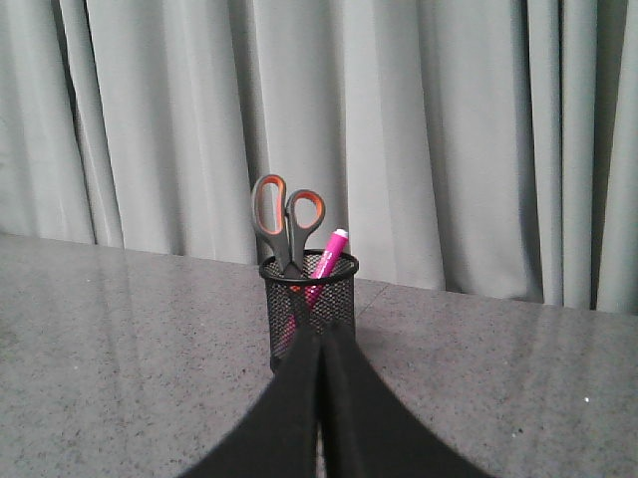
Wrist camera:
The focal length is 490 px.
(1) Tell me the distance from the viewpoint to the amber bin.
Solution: amber bin not found
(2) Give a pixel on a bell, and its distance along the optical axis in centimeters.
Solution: bell not visible
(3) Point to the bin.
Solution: x=307, y=300
